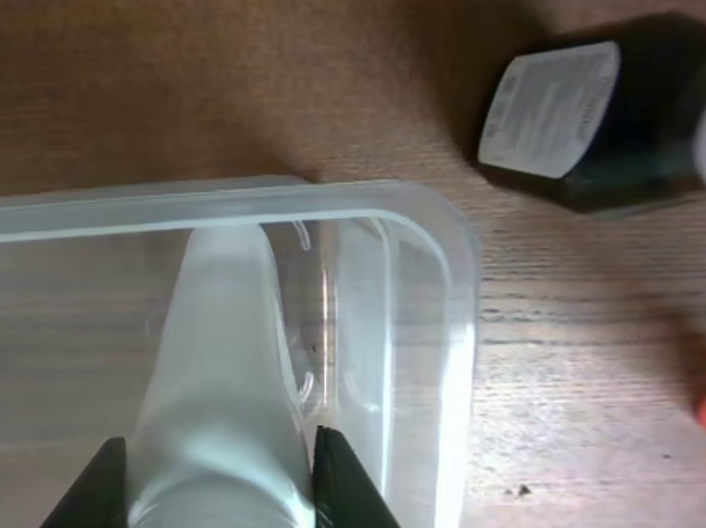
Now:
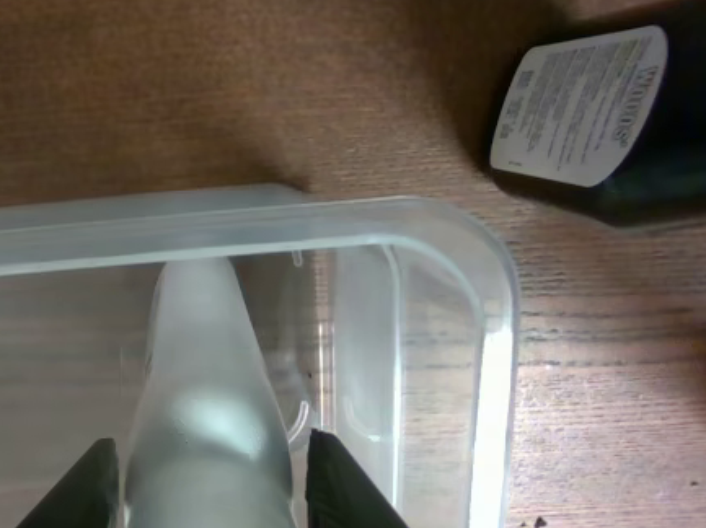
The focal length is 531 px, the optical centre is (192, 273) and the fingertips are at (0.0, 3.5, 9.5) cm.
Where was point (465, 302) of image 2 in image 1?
[441, 274]
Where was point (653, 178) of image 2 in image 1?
[607, 171]
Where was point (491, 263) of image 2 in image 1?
[460, 237]
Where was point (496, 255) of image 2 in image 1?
[463, 230]
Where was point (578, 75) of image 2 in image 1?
[550, 82]
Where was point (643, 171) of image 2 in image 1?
[599, 165]
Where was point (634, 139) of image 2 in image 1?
[591, 138]
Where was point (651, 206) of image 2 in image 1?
[607, 194]
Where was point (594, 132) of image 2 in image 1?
[561, 131]
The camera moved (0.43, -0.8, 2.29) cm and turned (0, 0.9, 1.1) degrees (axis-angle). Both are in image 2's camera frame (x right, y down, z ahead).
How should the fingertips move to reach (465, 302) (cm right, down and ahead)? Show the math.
In image 1: (441, 274)
Lens distortion: small
Corrected for the turn = (441, 274) rotated by (0, -0.9, -1.1) degrees = (431, 269)
Disparity in x = 431 - 465 = -34 px
Pixels from centre = 431 - 192 = 239 px
Depth = (focal length · move right - pixels from centre · move ahead) / disparity = (531 · 0.43 - 239 · 2.29) / (-34) = (228.33 - 547.31) / (-34) = -318.98 / (-34) = 9.4 cm
Right of the camera = (x - centre x) · depth / focal length = (465 - 192) · 9.4 / 531 = 4.8 cm
Down from the camera = (y - centre y) · depth / focal length = (302 - 273) · 9.4 / 531 = 0.5 cm
Offset = (right, down, depth) - fingertips = (4.8, 0.5, 9.4) - (0.0, 3.5, 9.5) = (4.8, -3.0, -0.1) cm
Between the fingers? no
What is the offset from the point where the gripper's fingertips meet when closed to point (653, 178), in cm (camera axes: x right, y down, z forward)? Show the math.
In image 1: (607, 171)
Lens distortion: small
Corrected for the turn = (607, 171) rotated by (0, -0.9, -1.1) degrees = (592, 164)
Disparity in x = 592 - 653 = -61 px
Pixels from centre = 592 - 192 = 400 px
Depth = (focal length · move right - pixels from centre · move ahead) / disparity = (531 · 0.43 - 400 · 2.29) / (-61) = (228.33 - 916) / (-61) = -687.67 / (-61) = 11.3 cm
Right of the camera = (x - centre x) · depth / focal length = (653 - 192) · 11.3 / 531 = 9.8 cm
Down from the camera = (y - centre y) · depth / focal length = (178 - 273) · 11.3 / 531 = -2.0 cm
Offset = (right, down, depth) - fingertips = (9.8, -2.0, 11.3) - (0.0, 3.5, 9.5) = (9.8, -5.5, 1.8) cm
Between the fingers? no
